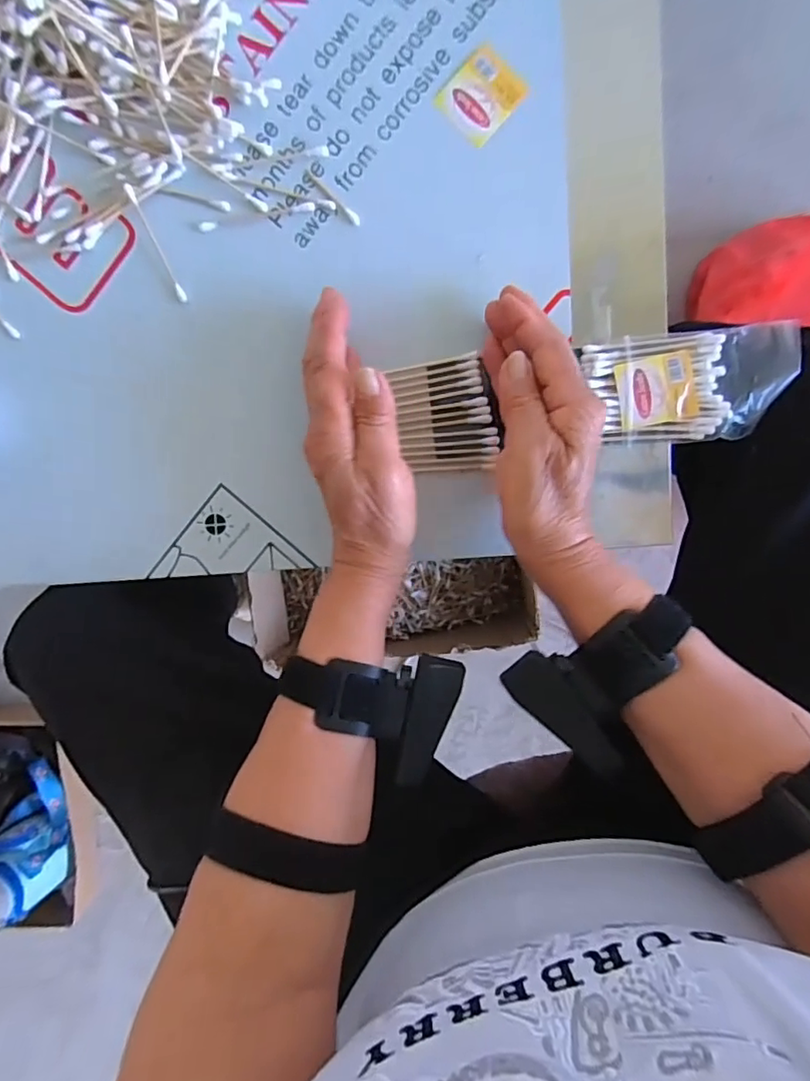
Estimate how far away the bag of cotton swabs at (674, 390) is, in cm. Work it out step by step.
Opposite edges: (583, 376), (801, 358)
True size ≈ 13.1 cm
Size in pixels = √((801 − 583)² + (376 − 358)²) = 219 px
Focal length ≈ 560 px
Depth = focal length × true size / size in pixels = 560 × 13.1 / 219 = 33.5 cm
